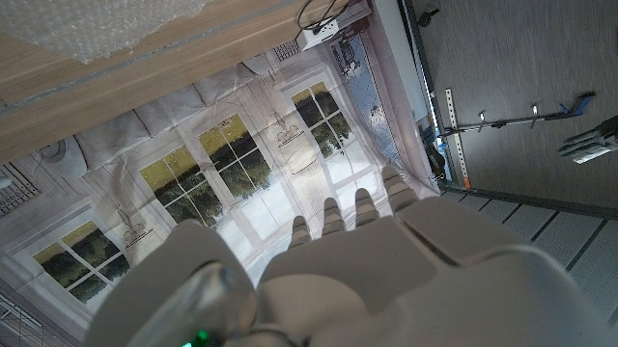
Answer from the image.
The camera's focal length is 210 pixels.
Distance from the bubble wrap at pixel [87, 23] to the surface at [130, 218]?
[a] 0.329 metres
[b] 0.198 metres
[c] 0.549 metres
c
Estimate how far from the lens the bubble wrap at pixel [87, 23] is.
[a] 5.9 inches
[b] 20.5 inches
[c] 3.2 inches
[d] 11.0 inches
d
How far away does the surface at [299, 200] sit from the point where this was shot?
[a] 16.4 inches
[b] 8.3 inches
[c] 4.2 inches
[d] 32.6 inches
d
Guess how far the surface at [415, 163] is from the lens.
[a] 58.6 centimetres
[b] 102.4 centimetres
b
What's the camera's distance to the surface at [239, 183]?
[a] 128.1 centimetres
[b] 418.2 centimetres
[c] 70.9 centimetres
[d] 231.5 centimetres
c
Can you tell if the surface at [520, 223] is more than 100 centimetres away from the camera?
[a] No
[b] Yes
b
